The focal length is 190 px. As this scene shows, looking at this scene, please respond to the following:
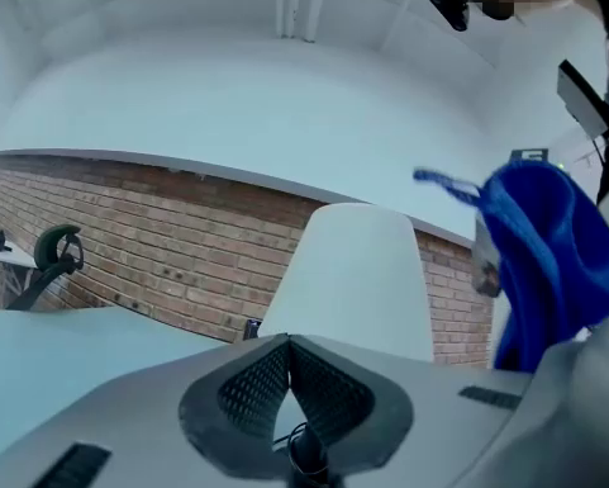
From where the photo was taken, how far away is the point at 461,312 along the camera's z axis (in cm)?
93.7

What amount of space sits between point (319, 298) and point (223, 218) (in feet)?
2.424

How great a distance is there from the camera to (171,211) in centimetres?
75.8

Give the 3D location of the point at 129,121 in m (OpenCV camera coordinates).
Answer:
(-0.927, -0.664, 0.676)

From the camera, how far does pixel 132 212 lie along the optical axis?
0.715 meters

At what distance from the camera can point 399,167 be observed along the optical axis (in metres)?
0.876

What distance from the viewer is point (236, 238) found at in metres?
0.788

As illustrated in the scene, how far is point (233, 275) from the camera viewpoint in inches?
29.60

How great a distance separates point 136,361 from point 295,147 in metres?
0.937

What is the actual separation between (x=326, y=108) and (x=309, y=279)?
1031 mm

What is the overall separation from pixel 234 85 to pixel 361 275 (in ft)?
3.934

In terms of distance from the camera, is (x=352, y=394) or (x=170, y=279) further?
(x=170, y=279)

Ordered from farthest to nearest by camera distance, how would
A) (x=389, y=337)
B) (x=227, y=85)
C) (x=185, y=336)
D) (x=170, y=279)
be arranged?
(x=227, y=85), (x=170, y=279), (x=185, y=336), (x=389, y=337)

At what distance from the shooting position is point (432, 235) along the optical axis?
99.8 centimetres

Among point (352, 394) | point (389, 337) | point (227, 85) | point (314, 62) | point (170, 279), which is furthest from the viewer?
point (314, 62)

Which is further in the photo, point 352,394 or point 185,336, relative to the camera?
point 185,336

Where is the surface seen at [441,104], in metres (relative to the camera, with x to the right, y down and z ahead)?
(1.130, -1.109, 1.173)

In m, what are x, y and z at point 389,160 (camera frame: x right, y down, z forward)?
(0.427, -0.412, 0.874)

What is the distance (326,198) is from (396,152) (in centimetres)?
48.3

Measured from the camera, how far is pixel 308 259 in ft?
0.692

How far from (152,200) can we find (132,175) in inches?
9.19

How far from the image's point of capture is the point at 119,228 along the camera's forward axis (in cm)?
68.5

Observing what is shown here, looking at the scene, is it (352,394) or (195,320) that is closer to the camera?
(352,394)
